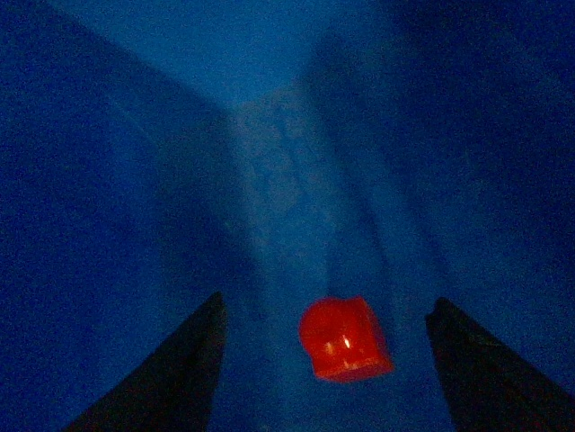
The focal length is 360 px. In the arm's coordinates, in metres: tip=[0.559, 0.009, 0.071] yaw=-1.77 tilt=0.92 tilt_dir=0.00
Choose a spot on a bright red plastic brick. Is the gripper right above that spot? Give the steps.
Bright red plastic brick: at (343, 338)
Spot straight below the gripper: (351, 326)
Error right in the image ≈ -0.003 m
Error up in the image ≈ -0.006 m
Image right, in the arm's axes = (cos(yaw), sin(yaw)) = (cos(-1.77), sin(-1.77)) = (-0.198, -0.980)
Image up, in the arm's axes = (-sin(yaw), cos(yaw)) = (0.980, -0.198)
Move = error right * image right + error up * image up = -0.003 * (-0.198, -0.980) + (-0.006) * (0.980, -0.198) = (-0.005, 0.004) m
New position = tip + move = (0.559, 0.009) + (-0.005, 0.004) = (0.554, 0.013) m
Distance to move = sqrt((-0.005)^2 + 0.004^2) = 0.006 m
Lined up (within 0.02 m)? 0.006 < 0.02, so yes
